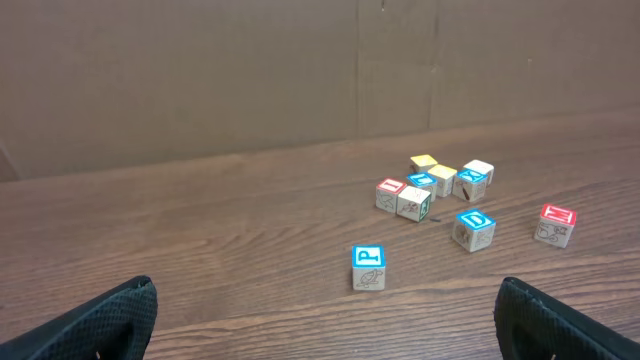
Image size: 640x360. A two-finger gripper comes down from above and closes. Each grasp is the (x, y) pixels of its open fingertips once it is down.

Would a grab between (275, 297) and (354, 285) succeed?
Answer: No

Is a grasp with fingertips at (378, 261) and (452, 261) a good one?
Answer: No

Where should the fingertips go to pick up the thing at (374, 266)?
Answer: [[341, 274], [394, 273]]

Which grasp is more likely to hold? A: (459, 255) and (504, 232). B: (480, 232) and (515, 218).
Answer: A

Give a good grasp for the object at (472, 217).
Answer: [[443, 219], [505, 256]]

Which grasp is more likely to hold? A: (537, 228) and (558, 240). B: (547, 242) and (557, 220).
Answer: B

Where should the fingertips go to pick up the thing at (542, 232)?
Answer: [[525, 223], [580, 239]]

